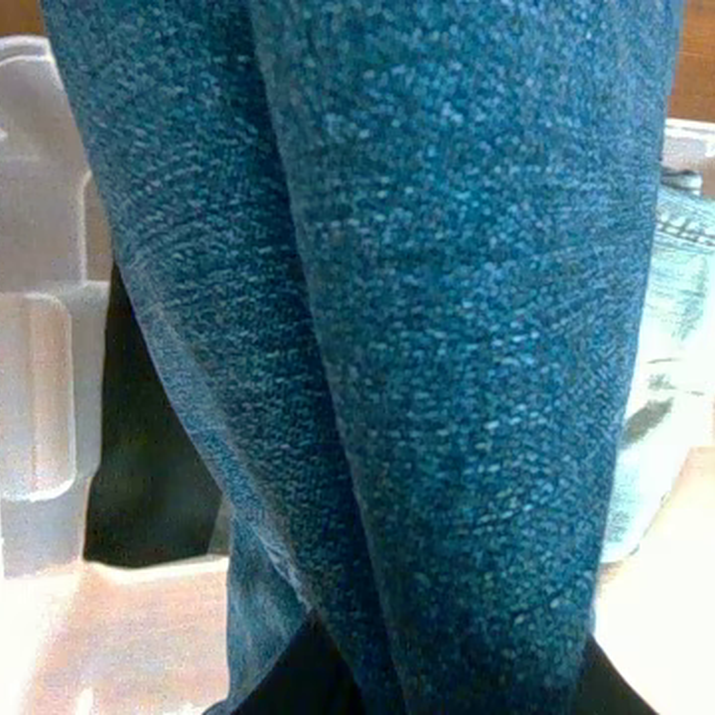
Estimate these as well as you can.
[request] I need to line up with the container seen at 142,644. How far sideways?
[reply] left 177 mm
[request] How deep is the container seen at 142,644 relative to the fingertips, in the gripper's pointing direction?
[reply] 186 mm
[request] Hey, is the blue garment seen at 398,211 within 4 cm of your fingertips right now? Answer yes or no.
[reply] no
